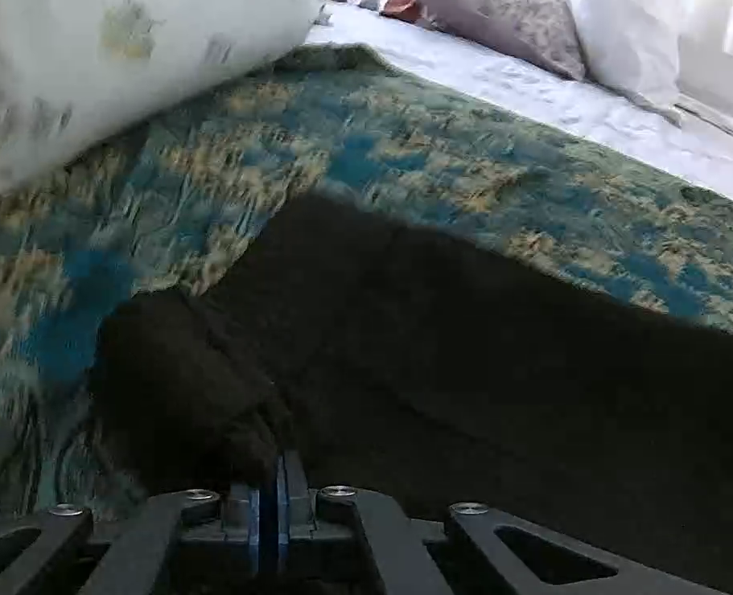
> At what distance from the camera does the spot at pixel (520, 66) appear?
88.3 cm.
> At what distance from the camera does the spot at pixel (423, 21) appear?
108.2 cm.
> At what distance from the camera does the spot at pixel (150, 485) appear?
15.3 cm.
